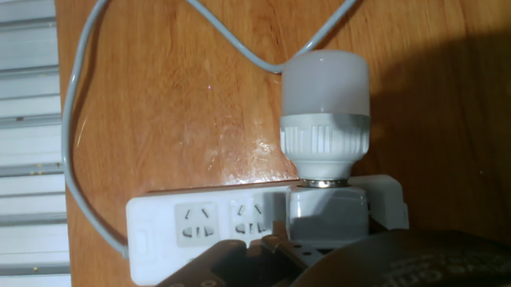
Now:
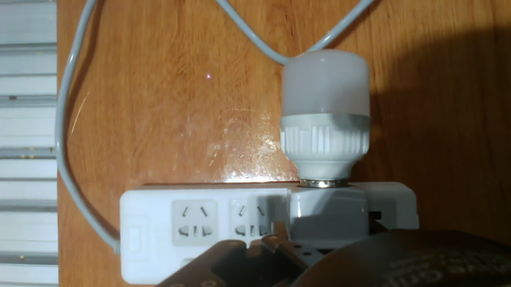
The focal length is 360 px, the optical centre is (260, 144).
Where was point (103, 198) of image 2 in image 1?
[110, 208]
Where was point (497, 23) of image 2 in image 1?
[468, 20]
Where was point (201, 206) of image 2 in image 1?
[202, 208]
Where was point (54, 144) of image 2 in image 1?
[61, 159]
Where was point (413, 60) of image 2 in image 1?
[392, 60]
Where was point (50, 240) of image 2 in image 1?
[62, 250]
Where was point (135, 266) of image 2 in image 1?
[143, 269]
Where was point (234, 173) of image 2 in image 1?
[231, 176]
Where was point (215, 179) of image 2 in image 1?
[214, 183]
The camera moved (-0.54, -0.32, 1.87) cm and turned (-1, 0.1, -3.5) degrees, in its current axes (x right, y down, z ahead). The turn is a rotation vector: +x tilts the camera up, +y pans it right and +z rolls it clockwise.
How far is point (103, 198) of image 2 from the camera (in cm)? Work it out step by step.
Same point in image 1: (110, 208)
Lens distortion: small
Without the rotation = (110, 208) rotated by (1, -0.1, 3.5) degrees = (106, 192)
Parallax in y = 192 − 198 = -6 px, too small to triangulate
Depth ≈ 30.3 cm
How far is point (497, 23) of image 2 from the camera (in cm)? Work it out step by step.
Same point in image 1: (468, 20)
Lens distortion: small
Without the rotation = (468, 20) rotated by (1, -0.1, 3.5) degrees = (476, 26)
Parallax in x = 476 − 497 = -21 px
Pixels from centre = 476 − 260 = 216 px
Depth = (focal length × move right − pixels from centre × move ahead) ÷ parallax = (360 × (-0.54) − 216 × 1.87) ÷ (-21) = (-194.4 − 403.92) ÷ (-21) = -598.32 ÷ (-21) = 28.5 cm
